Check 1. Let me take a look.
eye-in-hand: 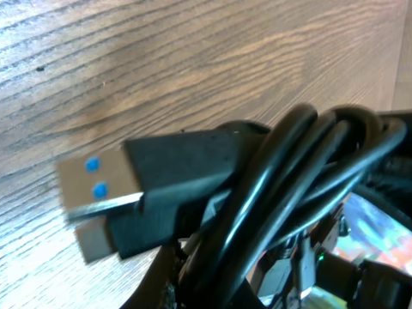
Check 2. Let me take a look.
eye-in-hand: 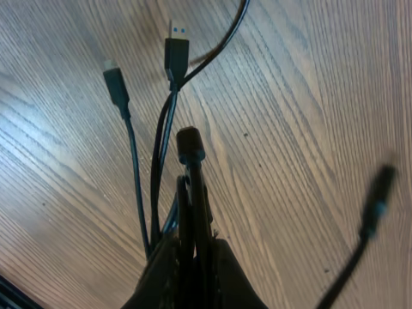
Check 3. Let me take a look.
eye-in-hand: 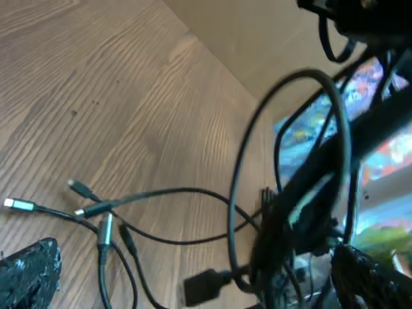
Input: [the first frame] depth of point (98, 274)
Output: approximately 199 millimeters
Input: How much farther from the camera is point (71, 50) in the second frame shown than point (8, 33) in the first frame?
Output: 132 millimeters
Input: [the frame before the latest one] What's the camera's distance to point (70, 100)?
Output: approximately 286 millimeters
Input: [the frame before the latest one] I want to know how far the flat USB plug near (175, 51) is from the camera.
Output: approximately 266 millimeters
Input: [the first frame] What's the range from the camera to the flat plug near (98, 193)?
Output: approximately 73 millimeters
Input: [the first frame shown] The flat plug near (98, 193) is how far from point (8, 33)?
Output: approximately 112 millimeters
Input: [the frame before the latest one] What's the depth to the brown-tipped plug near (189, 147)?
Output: approximately 126 millimeters
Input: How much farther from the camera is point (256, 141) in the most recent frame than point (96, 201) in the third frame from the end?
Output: 757 millimeters
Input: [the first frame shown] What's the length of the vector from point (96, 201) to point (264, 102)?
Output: approximately 263 millimeters
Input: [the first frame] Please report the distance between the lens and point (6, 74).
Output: approximately 134 millimeters
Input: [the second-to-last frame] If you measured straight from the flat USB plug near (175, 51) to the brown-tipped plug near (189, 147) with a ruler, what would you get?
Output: approximately 171 millimeters
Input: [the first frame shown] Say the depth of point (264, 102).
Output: approximately 308 millimeters
